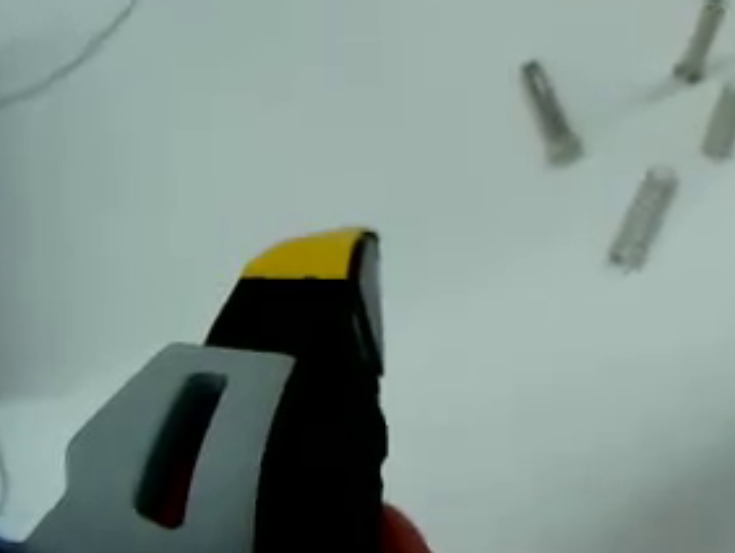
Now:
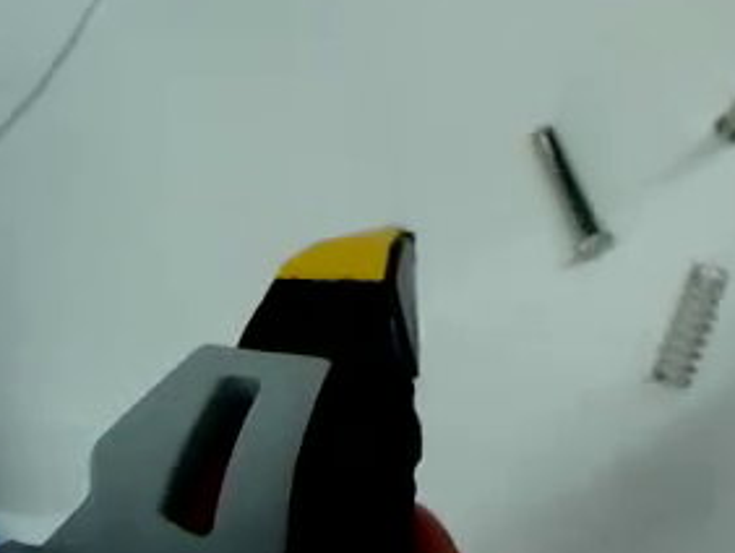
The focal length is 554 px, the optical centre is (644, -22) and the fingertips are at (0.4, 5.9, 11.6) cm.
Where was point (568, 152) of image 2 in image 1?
[550, 82]
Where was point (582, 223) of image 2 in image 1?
[558, 135]
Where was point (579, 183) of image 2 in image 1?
[558, 106]
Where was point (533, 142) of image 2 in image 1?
[520, 73]
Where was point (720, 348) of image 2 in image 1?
[669, 241]
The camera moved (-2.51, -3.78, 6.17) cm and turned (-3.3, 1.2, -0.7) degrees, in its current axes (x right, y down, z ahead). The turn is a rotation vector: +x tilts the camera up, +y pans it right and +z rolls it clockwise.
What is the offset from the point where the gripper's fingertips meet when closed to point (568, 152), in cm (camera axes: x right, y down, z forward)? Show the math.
Same point in image 1: (550, 82)
Lens distortion: small
Corrected for the turn = (550, 82) rotated by (3.3, -1.2, 0.7) degrees = (538, 48)
Disparity in y = 48 − 152 = -104 px
Pixels from centre = 48 − (-22) = 70 px
Depth = (focal length × move down − pixels from centre × move ahead) ÷ disparity = (554 × (-3.78) − 70 × 6.17) ÷ (-104) = (-2094.12 − 431.9) ÷ (-104) = -2526.02 ÷ (-104) = 24.3 cm
Right of the camera ≈ -3.5 cm
Down from the camera ≈ 7.9 cm
Offset = (right, down, depth) − fingertips = (-3.5, 7.9, 24.3) − (0.4, 5.9, 11.6) = (-3.9, 2.0, 12.7) cm
Would the fingertips close on that exact spot? no
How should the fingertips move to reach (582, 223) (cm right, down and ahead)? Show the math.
Same point in image 1: (558, 135)
Lens distortion: too large to triangulate
Depth by eye ≈ 20.5 cm
Right of the camera ≈ -2.5 cm
Down from the camera ≈ 9.7 cm
Offset = (right, down, depth) − fingertips = (-2.5, 9.7, 20.5) − (0.4, 5.9, 11.6) = (-2.9, 3.8, 8.9) cm
Would the fingertips close on that exact spot? no
